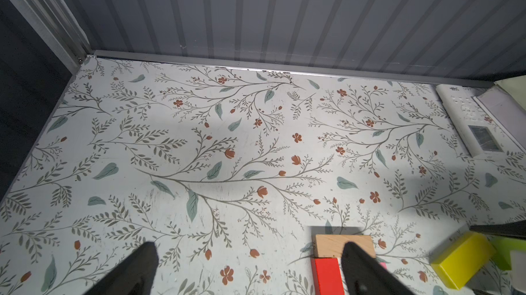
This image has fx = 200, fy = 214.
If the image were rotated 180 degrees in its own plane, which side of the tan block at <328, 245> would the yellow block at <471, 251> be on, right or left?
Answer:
Left
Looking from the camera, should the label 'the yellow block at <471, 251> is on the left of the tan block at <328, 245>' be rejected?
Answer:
Yes
